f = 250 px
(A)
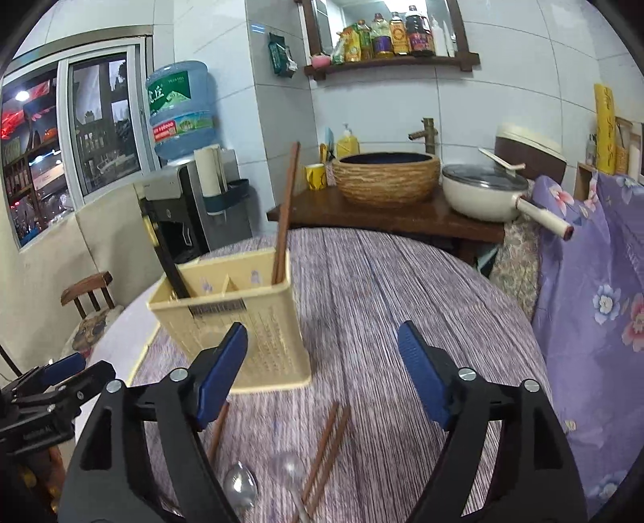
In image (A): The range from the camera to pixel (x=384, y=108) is 91.2 centimetres.
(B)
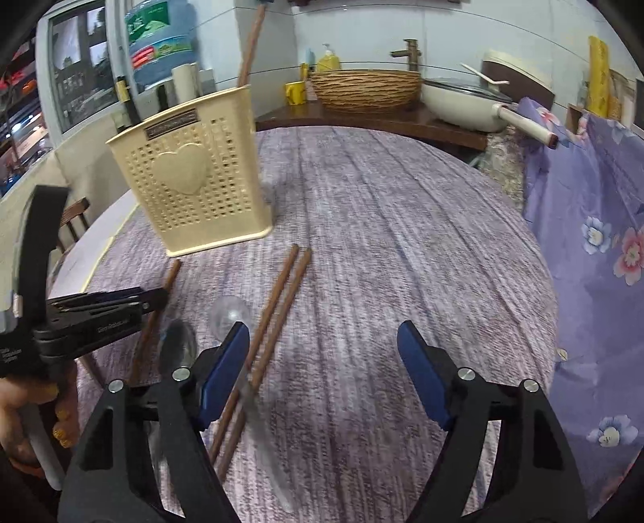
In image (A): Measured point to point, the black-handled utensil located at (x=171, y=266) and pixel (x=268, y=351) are 13.8 centimetres apart.
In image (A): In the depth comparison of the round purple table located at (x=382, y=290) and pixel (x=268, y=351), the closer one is pixel (x=268, y=351).
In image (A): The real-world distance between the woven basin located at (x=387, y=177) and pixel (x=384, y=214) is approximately 11.2 centimetres.
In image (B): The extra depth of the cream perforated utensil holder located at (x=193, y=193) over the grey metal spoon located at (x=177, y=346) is 4.4 centimetres.
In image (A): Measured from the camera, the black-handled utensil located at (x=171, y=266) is 23.3 centimetres away.
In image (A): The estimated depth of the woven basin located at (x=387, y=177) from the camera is 66.6 centimetres.
